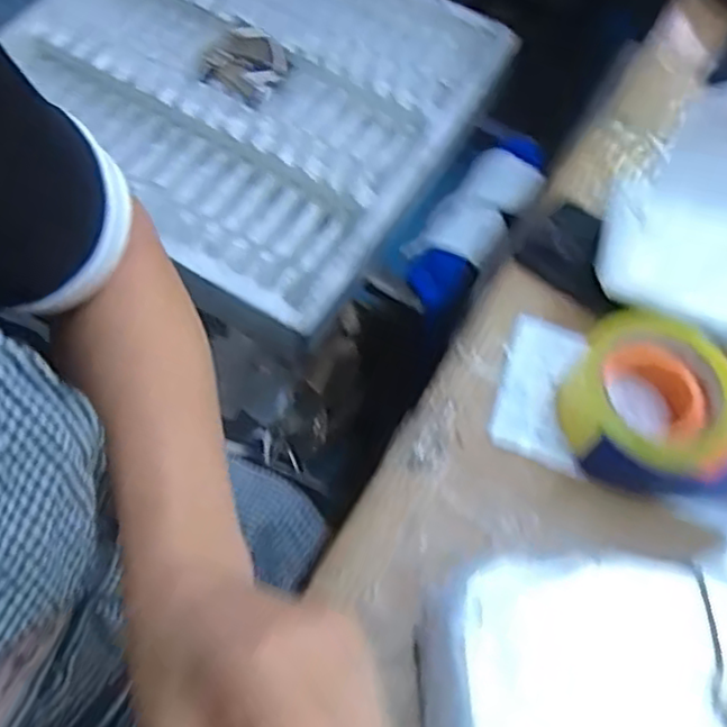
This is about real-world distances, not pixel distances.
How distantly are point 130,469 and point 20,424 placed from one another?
0.221ft

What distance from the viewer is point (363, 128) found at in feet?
3.078

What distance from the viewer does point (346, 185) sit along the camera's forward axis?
33.98 inches

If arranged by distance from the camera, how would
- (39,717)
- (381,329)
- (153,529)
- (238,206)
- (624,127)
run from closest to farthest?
(153,529)
(39,717)
(624,127)
(238,206)
(381,329)

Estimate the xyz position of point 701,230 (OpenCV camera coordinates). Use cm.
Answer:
(25.9, -10.3, 59.0)

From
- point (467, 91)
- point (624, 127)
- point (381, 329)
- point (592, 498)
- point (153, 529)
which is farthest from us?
point (381, 329)

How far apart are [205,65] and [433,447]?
0.641 metres

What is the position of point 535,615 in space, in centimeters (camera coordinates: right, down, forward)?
(9.3, 13.5, 43.1)

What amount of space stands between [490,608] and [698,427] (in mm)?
189

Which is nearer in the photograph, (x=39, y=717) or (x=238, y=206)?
(x=39, y=717)

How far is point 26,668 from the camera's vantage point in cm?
35.3

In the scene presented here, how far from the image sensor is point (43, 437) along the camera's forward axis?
0.278 m

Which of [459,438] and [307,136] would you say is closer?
[459,438]

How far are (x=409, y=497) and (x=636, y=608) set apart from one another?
146mm

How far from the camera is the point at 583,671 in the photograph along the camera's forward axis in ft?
1.378

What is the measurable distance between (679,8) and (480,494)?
1.942 ft

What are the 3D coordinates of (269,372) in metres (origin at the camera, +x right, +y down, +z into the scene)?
(-0.144, 0.012, 1.150)

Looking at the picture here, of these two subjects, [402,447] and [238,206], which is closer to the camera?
[402,447]

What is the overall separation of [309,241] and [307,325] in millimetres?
152

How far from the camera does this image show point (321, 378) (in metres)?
1.135

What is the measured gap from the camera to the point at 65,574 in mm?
302

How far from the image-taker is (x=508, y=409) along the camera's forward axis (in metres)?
0.556

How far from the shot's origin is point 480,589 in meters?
0.441
